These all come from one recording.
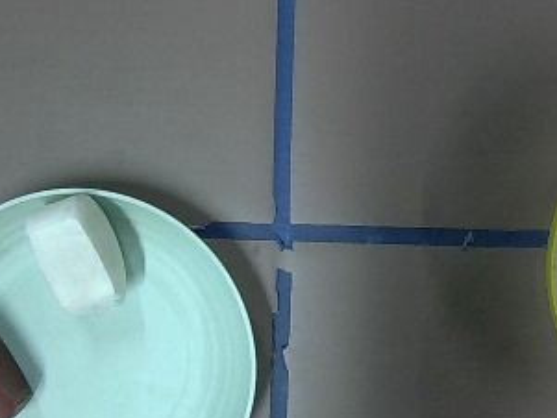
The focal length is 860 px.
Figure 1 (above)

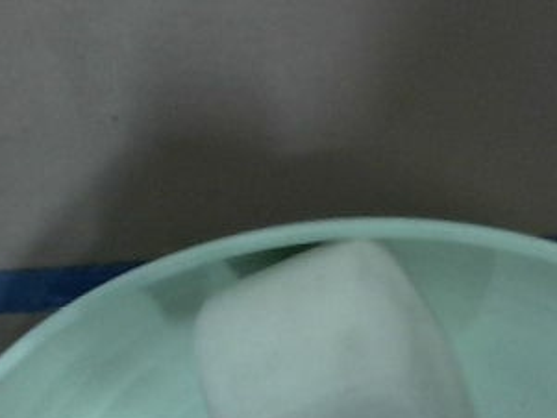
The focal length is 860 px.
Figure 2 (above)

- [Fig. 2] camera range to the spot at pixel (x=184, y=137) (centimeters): 16.7
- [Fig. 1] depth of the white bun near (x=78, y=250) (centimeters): 47.2
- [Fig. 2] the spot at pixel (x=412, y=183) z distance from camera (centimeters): 17.0
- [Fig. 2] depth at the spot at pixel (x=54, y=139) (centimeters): 16.7
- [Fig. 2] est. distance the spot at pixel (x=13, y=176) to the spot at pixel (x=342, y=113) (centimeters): 6.6
